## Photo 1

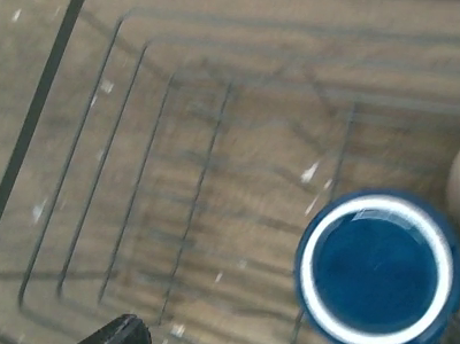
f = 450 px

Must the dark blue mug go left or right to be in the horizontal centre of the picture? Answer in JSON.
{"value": "left"}
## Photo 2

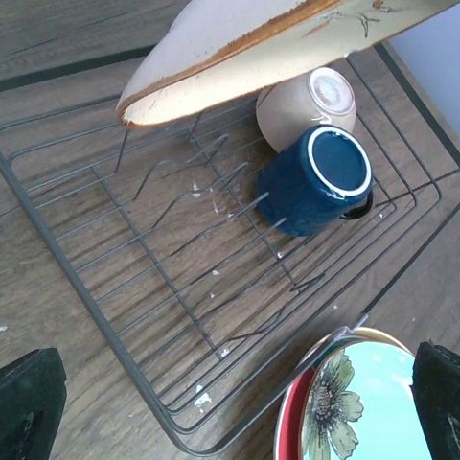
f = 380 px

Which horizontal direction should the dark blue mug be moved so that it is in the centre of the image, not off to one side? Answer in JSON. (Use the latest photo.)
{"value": "left"}
